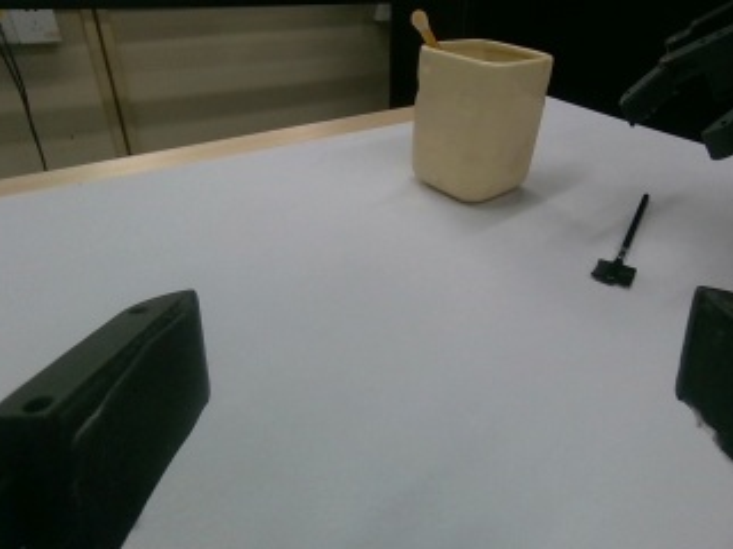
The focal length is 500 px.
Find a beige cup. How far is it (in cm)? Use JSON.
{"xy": [484, 76], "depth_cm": 34.5}
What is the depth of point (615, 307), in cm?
30.2
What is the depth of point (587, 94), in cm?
109.0
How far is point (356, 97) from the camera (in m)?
1.81
